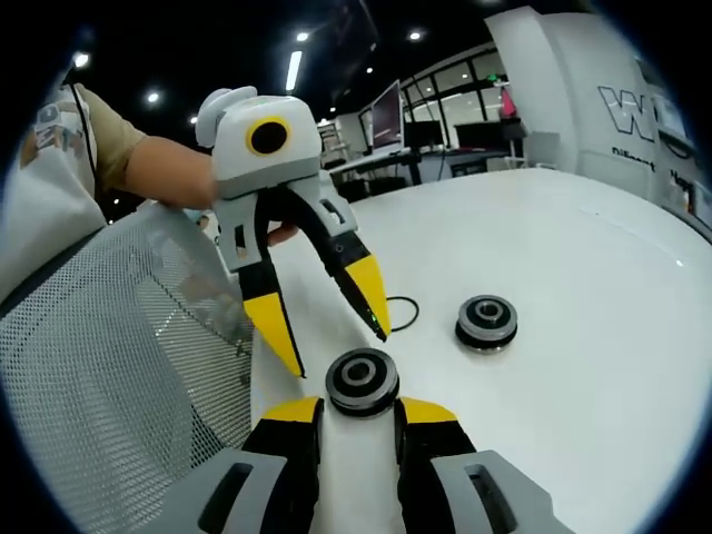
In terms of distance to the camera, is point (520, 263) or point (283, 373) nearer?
point (283, 373)

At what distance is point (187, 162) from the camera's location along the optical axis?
18.5cm

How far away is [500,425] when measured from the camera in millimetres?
89

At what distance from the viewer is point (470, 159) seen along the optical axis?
156.9 centimetres

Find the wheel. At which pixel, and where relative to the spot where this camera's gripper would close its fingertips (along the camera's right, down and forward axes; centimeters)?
(362, 382), offset (-0.2, -0.9, -0.9)

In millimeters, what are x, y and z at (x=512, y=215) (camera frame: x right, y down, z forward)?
(250, -108, 313)

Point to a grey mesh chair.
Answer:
[112,368]

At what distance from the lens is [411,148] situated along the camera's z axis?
60.6cm

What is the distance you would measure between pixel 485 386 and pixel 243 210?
185 mm

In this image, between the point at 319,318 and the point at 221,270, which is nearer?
the point at 319,318

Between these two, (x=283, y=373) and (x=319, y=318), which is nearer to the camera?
(x=283, y=373)

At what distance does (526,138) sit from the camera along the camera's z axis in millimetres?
1460

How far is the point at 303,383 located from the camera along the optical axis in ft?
0.484

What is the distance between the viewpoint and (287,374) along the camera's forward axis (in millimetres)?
157

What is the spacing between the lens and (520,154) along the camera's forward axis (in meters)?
1.578

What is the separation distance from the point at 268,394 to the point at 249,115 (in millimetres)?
181

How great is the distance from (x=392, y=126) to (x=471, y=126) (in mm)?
2286

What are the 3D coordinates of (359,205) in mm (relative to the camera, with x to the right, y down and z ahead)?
(3, -185, 550)

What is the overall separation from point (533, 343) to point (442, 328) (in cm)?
6.9
